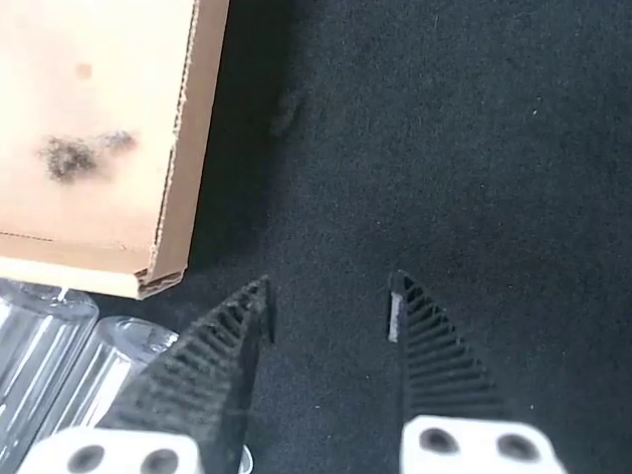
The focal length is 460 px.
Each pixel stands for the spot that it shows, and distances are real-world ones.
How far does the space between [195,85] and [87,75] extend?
0.196 feet

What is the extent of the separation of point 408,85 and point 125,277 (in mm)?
130

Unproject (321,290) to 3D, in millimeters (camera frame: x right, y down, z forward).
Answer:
(2, 22, 186)

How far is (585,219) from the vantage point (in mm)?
187

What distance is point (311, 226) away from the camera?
0.186 m

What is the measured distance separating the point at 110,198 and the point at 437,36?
5.81 inches

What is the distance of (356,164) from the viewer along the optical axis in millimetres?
186

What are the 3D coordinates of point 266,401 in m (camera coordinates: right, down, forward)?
(-0.020, 0.066, 0.186)

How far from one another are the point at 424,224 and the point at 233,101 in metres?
0.092

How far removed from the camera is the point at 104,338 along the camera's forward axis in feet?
0.582

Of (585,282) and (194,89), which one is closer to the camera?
(194,89)

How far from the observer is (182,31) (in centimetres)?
18.2

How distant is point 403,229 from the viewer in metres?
0.186

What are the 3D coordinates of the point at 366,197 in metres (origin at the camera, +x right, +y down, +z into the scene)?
(0.021, -0.016, 0.186)

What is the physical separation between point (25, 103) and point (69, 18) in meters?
0.039

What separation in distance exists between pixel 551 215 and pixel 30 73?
217mm

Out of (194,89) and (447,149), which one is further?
(447,149)

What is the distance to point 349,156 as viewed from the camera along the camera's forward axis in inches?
7.32

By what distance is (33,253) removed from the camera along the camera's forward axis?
145mm

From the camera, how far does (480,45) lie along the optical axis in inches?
7.33
